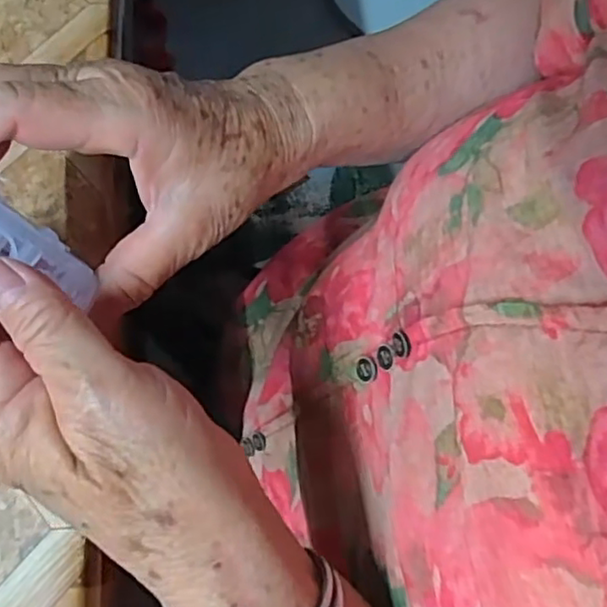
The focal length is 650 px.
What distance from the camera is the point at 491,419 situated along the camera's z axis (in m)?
0.226

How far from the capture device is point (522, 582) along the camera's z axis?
21.5cm

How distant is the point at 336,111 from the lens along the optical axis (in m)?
0.274

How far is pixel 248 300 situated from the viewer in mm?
459

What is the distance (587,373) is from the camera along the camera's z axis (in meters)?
0.217

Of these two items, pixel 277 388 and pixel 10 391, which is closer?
pixel 10 391

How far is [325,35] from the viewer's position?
1.676m

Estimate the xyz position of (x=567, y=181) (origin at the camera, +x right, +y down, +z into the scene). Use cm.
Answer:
(8.1, -4.0, 22.5)

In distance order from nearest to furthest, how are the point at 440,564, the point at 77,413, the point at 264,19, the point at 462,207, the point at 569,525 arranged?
1. the point at 77,413
2. the point at 569,525
3. the point at 440,564
4. the point at 462,207
5. the point at 264,19

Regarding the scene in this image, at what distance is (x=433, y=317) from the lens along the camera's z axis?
0.853 feet

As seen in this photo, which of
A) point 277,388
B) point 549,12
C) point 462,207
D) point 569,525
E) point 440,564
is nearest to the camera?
point 569,525

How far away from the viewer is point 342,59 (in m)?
0.288

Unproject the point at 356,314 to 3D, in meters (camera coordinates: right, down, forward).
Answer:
(0.023, 0.004, 0.329)

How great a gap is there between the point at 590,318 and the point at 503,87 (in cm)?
15.1

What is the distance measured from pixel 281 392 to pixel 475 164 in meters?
0.175

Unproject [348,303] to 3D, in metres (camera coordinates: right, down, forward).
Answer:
(0.020, -0.001, 0.335)

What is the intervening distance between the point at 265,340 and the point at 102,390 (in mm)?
281

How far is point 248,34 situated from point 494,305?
1542mm

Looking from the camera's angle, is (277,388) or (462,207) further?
(277,388)

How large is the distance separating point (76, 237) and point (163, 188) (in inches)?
3.22

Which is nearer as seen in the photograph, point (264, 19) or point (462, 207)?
point (462, 207)

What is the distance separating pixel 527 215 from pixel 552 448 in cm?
8.2

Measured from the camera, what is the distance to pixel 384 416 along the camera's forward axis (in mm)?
287
